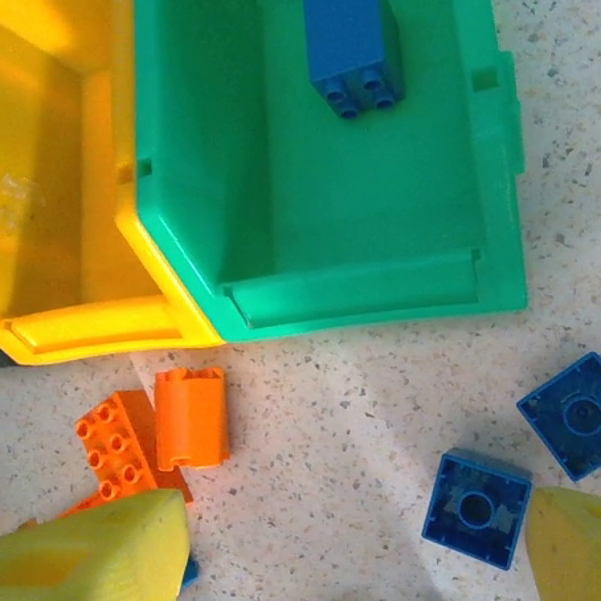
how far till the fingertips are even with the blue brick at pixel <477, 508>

About 6.9 centimetres.

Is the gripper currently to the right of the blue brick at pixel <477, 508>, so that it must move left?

No

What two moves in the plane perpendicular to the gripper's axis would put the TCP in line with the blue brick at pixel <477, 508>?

4.4 centimetres to the right / 7.0 centimetres down.

